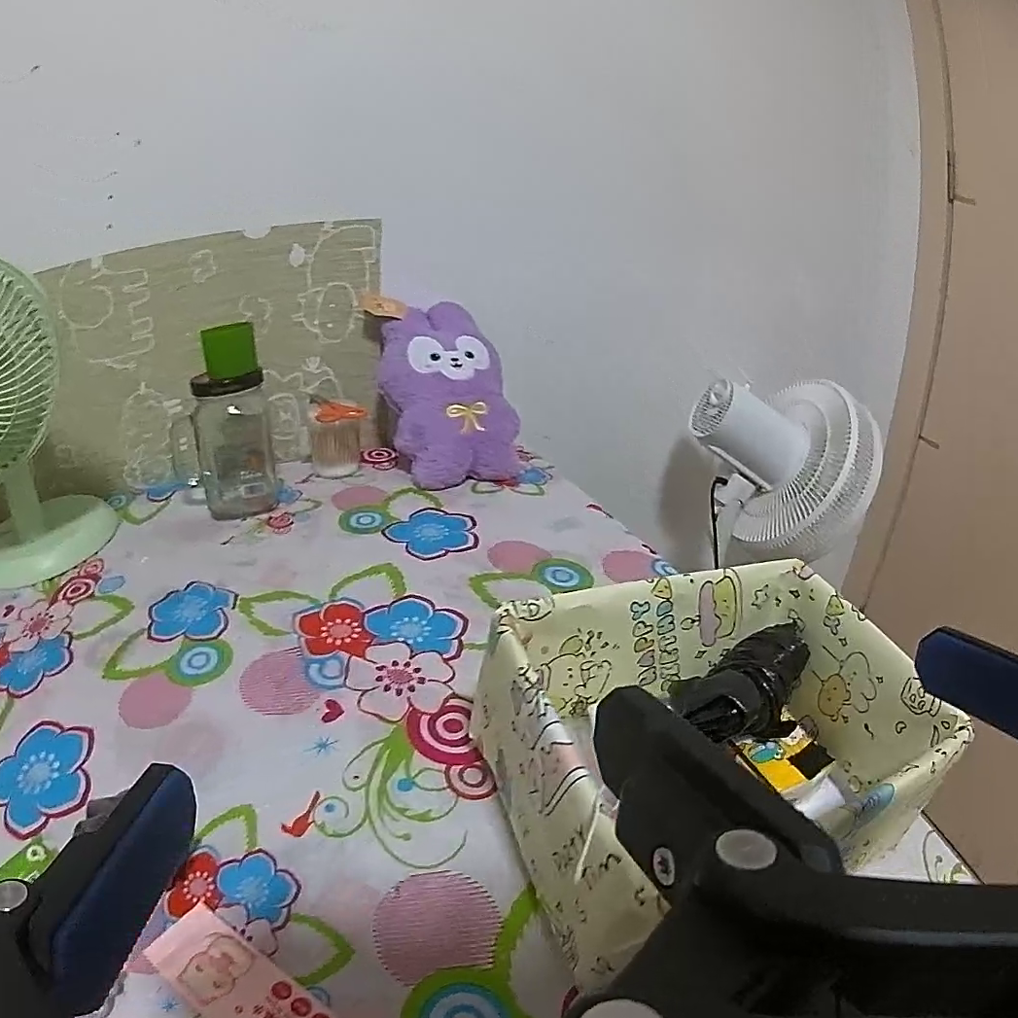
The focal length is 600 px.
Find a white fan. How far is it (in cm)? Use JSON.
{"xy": [791, 466], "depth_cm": 70.3}
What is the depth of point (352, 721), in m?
0.350
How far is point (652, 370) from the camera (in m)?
0.793
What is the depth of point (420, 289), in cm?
64.2
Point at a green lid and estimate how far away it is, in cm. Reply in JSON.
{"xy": [228, 352], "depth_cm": 49.5}
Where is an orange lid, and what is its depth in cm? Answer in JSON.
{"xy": [347, 411], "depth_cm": 60.1}
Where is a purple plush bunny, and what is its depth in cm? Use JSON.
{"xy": [451, 398], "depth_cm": 59.8}
